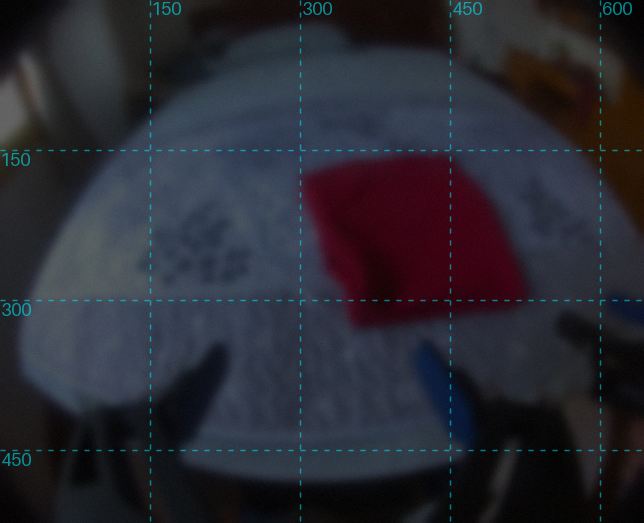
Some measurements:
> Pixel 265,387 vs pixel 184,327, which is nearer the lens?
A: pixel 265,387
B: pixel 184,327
A
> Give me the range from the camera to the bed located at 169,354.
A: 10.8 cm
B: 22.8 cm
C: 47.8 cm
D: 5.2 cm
B
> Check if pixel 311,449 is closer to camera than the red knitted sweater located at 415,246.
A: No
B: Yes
B
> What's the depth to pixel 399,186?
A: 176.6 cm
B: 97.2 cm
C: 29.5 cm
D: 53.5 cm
C
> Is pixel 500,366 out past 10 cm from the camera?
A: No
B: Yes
B
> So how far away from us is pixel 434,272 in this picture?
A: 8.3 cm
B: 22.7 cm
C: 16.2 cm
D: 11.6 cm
B
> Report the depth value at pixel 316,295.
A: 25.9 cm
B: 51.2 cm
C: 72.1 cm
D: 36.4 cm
A
